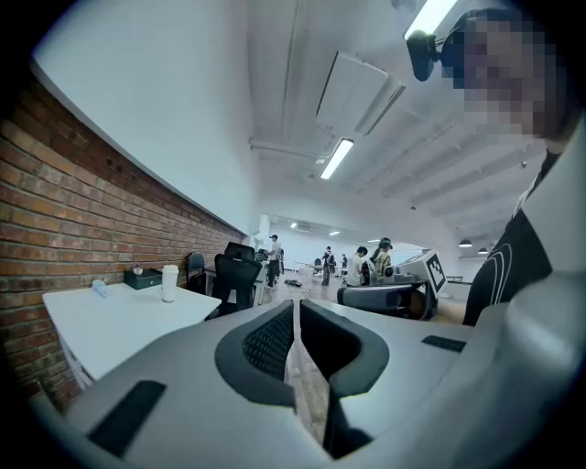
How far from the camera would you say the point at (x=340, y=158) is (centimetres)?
208 cm from the camera.
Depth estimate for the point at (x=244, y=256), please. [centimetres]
The point at (x=244, y=256) sits about 140 cm away.
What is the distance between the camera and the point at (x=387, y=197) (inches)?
Approximately 149 in.
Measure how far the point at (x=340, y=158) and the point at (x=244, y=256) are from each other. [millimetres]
Approximately 2104 mm.
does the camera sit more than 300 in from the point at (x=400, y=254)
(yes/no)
No
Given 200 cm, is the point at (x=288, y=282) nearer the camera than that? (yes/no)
No
